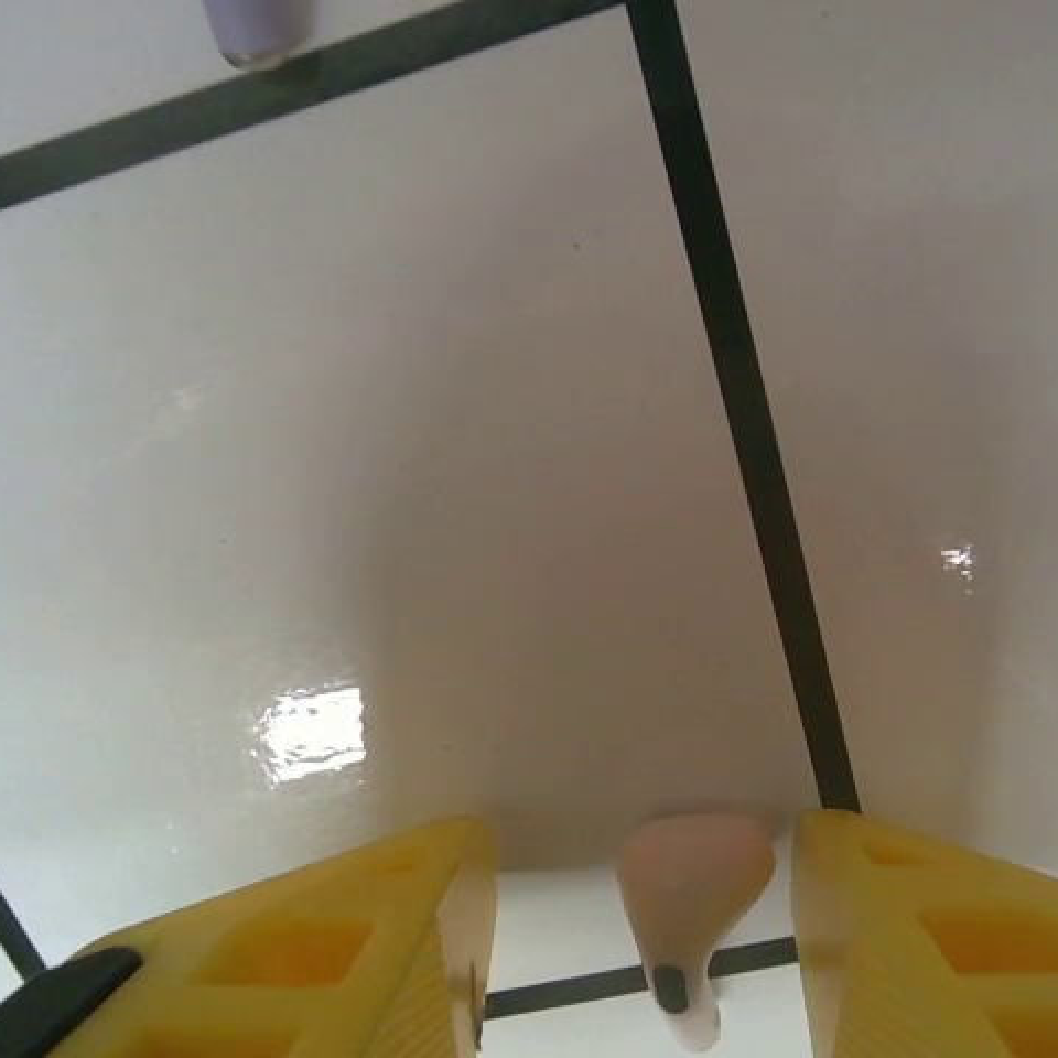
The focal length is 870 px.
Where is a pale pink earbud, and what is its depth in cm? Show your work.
Position in the image: (695, 871)
Edges: (654, 994), (712, 814)
Apparent size = √((712 - 654)² + (994 - 814)²) = 189 px
True size ≈ 2.0 cm
Distance = focal length × true size / apparent size = 870 × 2.0 / 189 = 9.2 cm
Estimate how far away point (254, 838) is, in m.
0.10
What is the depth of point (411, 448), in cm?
8.2
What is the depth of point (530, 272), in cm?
7.7
